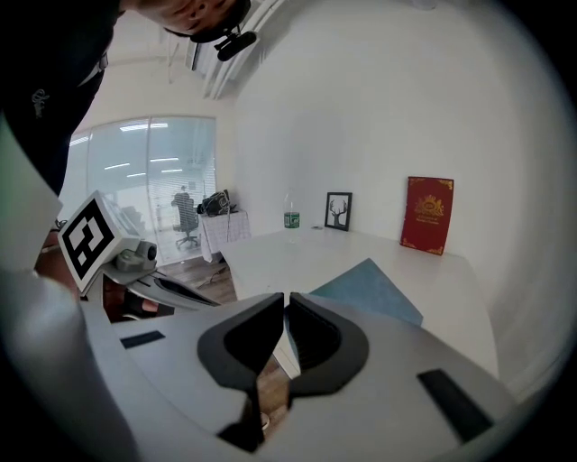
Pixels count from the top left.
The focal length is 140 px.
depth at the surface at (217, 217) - 1538 millimetres.
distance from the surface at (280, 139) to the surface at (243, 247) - 912 millimetres.
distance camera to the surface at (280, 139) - 960 millimetres.
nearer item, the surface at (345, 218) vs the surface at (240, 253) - The surface at (240, 253).
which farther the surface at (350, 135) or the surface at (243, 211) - The surface at (243, 211).
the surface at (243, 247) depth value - 497 millimetres.
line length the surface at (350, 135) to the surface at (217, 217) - 1553 millimetres.
